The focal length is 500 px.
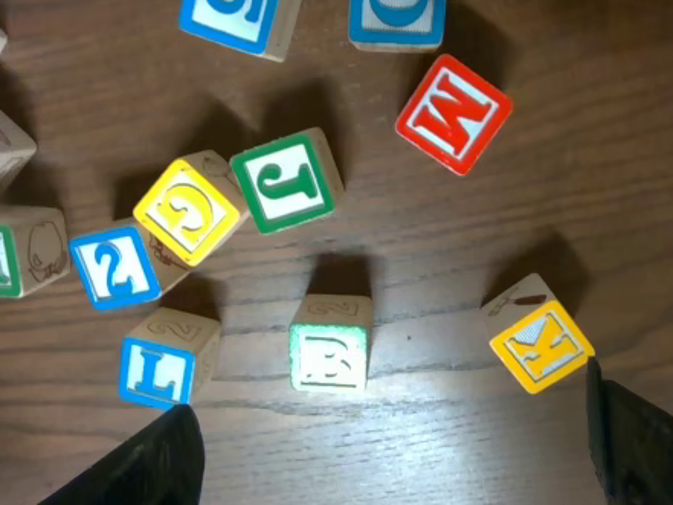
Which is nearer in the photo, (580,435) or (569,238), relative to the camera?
(569,238)

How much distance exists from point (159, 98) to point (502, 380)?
0.192 metres

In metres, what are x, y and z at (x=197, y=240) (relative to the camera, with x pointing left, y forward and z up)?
(0.051, 0.188, 0.005)

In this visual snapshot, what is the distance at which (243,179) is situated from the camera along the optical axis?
179mm

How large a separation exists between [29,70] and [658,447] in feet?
0.800

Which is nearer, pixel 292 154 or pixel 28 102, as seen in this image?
pixel 292 154

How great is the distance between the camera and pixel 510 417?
0.745ft

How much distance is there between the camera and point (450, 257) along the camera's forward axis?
0.684 feet

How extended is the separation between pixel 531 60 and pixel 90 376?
24.4 centimetres

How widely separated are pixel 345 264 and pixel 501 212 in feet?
0.227

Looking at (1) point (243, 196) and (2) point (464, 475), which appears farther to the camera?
(2) point (464, 475)

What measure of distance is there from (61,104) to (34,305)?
9.5 centimetres

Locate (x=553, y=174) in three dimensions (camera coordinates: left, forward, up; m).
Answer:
(-0.087, 0.192, 0.031)

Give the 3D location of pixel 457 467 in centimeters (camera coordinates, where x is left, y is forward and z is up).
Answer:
(-6.0, 23.9, -10.6)

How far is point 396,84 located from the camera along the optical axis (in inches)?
7.53

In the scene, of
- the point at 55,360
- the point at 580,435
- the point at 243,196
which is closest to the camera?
the point at 243,196

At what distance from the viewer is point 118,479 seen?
0.071 meters

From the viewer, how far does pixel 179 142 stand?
0.210m

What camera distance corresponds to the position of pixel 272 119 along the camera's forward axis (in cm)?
20.2

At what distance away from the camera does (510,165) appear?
194 millimetres

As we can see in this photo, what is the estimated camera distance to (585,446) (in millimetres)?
226

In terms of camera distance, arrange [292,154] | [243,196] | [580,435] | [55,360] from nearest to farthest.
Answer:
[292,154] < [243,196] < [580,435] < [55,360]

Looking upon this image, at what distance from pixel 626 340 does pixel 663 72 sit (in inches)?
4.43
